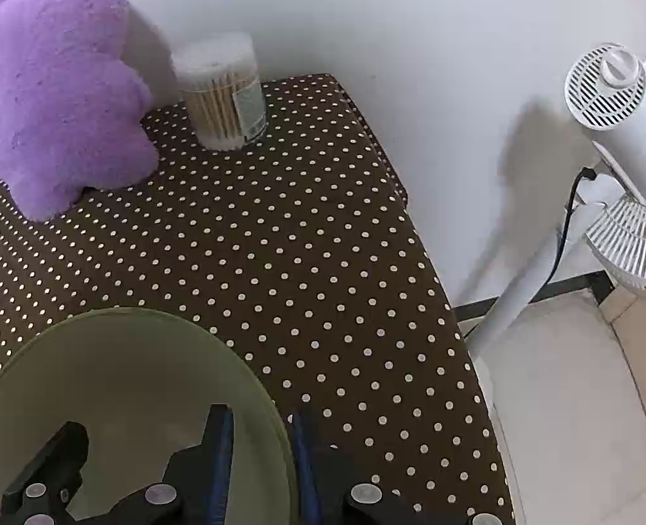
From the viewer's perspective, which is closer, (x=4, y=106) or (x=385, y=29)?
(x=4, y=106)

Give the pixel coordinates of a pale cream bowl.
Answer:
(135,380)

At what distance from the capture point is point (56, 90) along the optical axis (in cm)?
18.6

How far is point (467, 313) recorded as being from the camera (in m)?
0.92

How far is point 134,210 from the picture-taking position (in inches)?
9.61

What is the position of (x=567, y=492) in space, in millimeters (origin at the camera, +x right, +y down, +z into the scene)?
(635, 523, 720)

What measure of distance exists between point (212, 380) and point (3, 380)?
3.30 inches

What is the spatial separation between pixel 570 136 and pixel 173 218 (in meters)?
0.56

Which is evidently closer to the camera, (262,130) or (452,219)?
(262,130)

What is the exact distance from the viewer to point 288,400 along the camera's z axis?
0.564 ft

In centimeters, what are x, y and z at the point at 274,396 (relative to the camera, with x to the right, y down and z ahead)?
(-2.1, 6.1, 17.3)

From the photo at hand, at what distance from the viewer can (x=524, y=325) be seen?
967 millimetres

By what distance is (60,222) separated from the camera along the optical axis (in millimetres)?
243

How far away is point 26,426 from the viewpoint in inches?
4.23

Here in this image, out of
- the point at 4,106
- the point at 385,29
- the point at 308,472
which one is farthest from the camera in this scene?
the point at 385,29

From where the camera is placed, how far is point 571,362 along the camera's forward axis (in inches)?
35.57

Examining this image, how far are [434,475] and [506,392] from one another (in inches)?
33.64

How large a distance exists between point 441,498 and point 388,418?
0.04 meters
